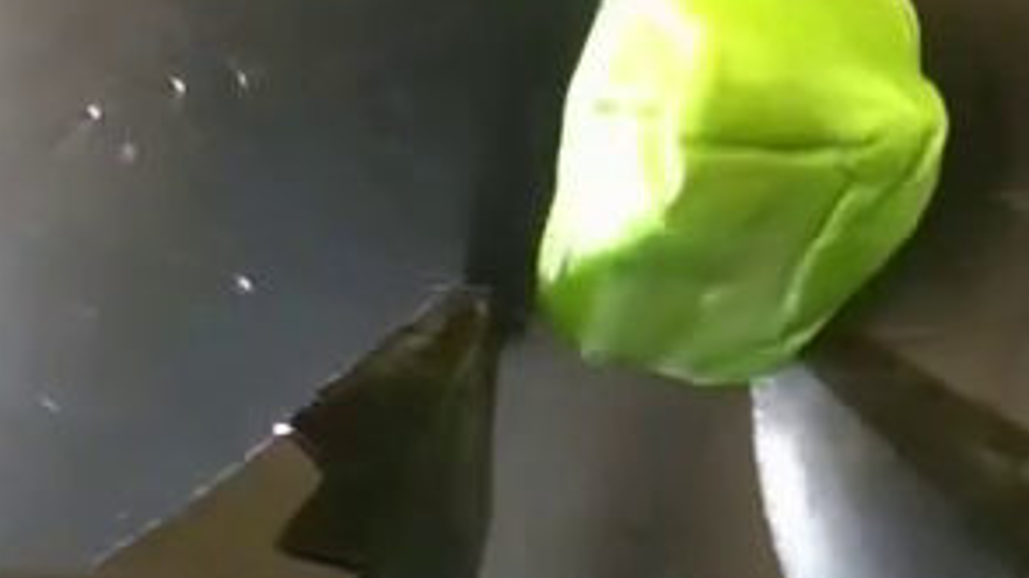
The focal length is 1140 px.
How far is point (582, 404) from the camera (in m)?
0.117
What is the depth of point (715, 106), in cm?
7.8
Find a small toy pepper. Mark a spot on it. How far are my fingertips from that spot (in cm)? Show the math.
Where the fingertips would meet: pixel (637, 348), depth ≈ 11.0 cm
Small toy pepper: pixel (740, 166), depth ≈ 7.9 cm
Forward = object depth - fingertip depth = 7.9 - 11.0 = -3.1 cm
Right of the fingertips ≈ 0.4 cm
Down from the fingertips ≈ -1.8 cm
Straight-line distance = sqrt(forward^2 + right^2 + down^2) = sqrt((-3.1)^2 + 0.4^2 + (-1.8)^2) = 3.6 cm
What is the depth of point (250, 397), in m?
0.123
